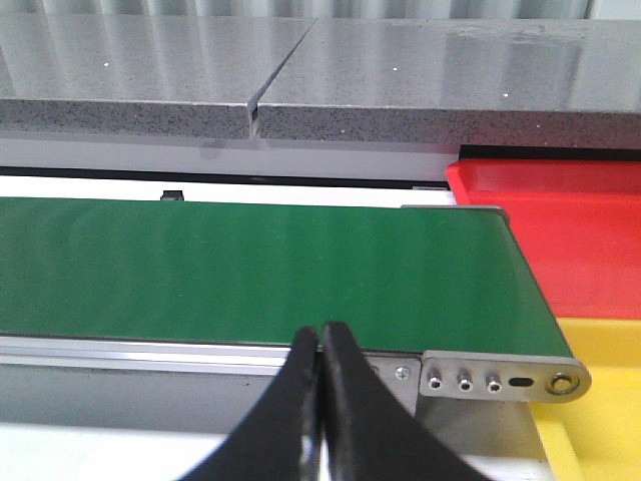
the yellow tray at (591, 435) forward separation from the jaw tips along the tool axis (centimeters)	13
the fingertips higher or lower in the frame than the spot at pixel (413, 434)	higher
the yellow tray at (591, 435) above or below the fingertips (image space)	below
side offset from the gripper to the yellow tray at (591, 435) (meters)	right by 0.15
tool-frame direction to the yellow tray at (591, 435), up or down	down
